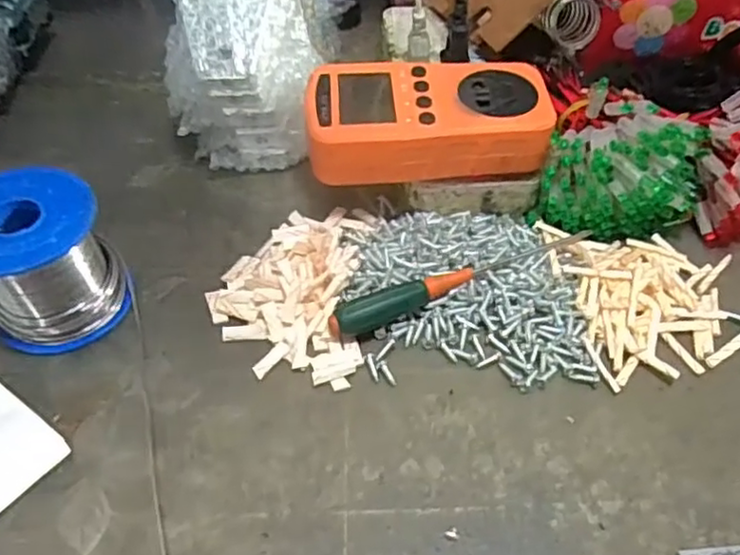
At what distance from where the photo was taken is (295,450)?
28.2cm

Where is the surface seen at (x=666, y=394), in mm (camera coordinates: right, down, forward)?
(142, 56, 296)

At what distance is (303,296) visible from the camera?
31.6cm

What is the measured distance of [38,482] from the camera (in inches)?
10.69

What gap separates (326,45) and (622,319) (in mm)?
278

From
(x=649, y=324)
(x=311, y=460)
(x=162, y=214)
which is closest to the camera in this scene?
(x=311, y=460)

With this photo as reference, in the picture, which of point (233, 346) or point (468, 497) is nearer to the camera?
point (468, 497)

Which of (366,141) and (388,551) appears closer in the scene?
(388,551)

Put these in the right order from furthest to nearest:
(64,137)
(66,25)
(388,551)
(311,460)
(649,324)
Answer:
1. (66,25)
2. (64,137)
3. (649,324)
4. (311,460)
5. (388,551)

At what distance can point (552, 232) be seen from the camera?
34.7 cm

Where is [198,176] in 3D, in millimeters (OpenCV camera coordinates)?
(-102, -61, 391)

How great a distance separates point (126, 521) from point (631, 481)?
21.1 cm

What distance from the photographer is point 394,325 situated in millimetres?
317

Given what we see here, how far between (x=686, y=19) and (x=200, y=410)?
0.39 m

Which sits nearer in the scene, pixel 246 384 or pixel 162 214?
pixel 246 384

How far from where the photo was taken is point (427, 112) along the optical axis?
322mm

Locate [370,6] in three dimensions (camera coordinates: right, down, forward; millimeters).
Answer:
(0, -216, 509)

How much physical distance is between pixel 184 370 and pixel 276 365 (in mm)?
43

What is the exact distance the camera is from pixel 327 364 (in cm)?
30.2

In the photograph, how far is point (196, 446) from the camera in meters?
0.28

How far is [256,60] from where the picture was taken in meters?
0.34

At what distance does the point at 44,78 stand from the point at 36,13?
44 millimetres

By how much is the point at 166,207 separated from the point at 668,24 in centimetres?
34.4
